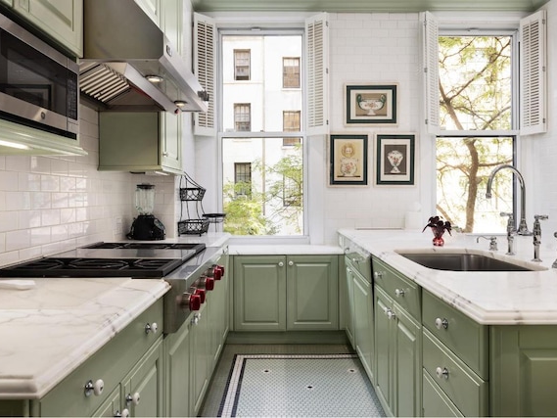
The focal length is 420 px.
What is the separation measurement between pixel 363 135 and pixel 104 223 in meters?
2.50

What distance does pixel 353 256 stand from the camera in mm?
3156

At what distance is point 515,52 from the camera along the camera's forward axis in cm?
416

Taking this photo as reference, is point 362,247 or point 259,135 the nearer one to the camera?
point 362,247

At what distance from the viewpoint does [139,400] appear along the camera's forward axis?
4.33ft

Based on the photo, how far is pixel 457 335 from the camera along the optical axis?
1368 millimetres

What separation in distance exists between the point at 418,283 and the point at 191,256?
3.70 feet

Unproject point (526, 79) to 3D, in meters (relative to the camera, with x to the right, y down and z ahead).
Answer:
(2.30, -1.20, 3.96)

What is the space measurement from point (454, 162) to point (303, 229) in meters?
1.61

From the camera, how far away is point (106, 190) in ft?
8.87

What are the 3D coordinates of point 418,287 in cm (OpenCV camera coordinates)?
(57, 32, 174)

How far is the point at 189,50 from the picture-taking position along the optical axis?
375cm

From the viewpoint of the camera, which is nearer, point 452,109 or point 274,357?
point 274,357

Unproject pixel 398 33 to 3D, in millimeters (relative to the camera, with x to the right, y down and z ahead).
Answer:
(1143, -1666, 4018)

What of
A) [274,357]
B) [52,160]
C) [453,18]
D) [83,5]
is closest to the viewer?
[83,5]

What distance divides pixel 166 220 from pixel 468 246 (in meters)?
2.15

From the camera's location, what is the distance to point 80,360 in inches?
33.0

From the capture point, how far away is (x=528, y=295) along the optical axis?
4.34 feet

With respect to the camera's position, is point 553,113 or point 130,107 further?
point 553,113

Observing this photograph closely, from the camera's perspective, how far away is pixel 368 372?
8.96ft

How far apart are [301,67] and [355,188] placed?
1322 mm

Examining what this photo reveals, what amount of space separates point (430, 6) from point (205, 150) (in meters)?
2.52

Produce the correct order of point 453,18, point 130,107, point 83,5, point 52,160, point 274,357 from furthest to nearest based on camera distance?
point 453,18
point 274,357
point 130,107
point 52,160
point 83,5
